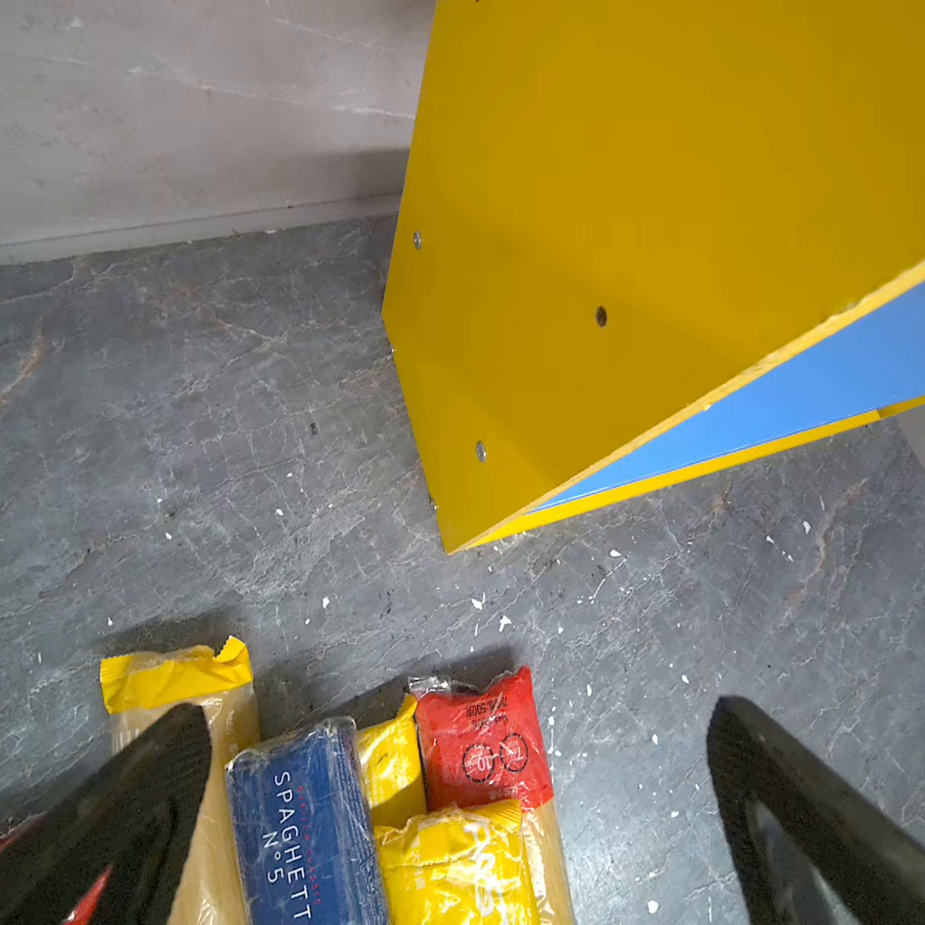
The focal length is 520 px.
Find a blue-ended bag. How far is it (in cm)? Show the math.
Location: (301, 811)
Opposite edges: (236, 843), (369, 819)
Apparent size = sqrt((369 - 236)^2 + (843 - 819)^2) = 135 px
Actual size: about 7.1 cm
Distance from the camera = focal length * actual size / apparent size = 520 * 7.1 / 135 = 27.3 cm
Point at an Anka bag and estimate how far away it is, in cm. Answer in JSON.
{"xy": [197, 676], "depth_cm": 30.5}
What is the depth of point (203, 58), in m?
0.338
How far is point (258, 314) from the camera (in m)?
0.418
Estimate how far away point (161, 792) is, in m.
0.081
